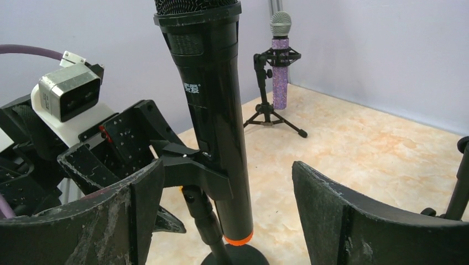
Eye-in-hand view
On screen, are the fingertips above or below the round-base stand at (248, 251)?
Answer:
In the image, the fingertips are above the round-base stand at (248, 251).
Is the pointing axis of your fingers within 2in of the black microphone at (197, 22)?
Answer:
no
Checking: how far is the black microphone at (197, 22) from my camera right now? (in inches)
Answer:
4.8in, roughly.
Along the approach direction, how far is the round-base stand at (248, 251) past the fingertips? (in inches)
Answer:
Still 0.5in.
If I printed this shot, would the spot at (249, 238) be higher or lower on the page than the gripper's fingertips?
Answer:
The spot at (249, 238) is lower in the shot.
